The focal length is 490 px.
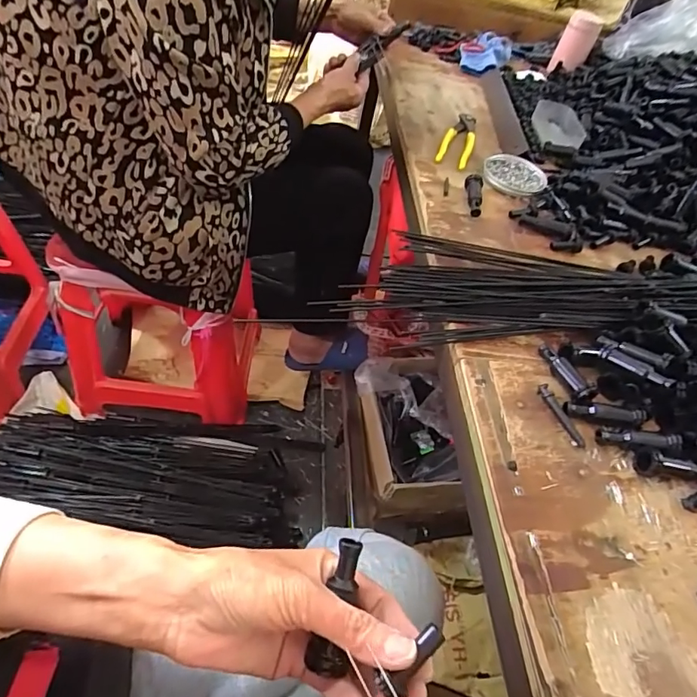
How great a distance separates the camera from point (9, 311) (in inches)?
50.36

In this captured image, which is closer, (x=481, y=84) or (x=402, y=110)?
(x=402, y=110)

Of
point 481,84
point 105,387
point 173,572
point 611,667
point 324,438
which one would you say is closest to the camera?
point 173,572

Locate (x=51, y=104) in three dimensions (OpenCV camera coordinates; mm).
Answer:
(-389, -320, 636)

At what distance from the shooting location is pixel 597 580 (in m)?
0.346

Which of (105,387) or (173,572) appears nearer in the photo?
(173,572)

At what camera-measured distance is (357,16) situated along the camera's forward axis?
81.1 centimetres

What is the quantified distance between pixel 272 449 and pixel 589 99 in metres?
0.955

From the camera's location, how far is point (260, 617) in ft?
0.794

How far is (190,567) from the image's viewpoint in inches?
9.91

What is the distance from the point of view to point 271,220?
103.6cm

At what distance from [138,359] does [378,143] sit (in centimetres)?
138.9

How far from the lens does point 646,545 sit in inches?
14.57

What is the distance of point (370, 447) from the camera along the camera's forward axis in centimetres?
101.5

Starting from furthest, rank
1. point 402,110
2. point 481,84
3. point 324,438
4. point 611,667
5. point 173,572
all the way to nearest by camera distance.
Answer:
point 324,438
point 481,84
point 402,110
point 611,667
point 173,572

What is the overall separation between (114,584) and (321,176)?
80.1 cm

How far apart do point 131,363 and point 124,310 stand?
209mm

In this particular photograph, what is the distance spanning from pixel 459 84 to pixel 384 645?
3.050ft

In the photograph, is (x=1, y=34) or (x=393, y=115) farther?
(x=393, y=115)

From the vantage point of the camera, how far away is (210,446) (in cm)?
110.3

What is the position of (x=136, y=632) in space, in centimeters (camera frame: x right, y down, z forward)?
(-10.9, 14.7, 25.1)

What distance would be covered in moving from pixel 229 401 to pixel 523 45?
1006 mm

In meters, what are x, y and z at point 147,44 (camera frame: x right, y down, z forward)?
(-0.223, -0.338, 0.540)
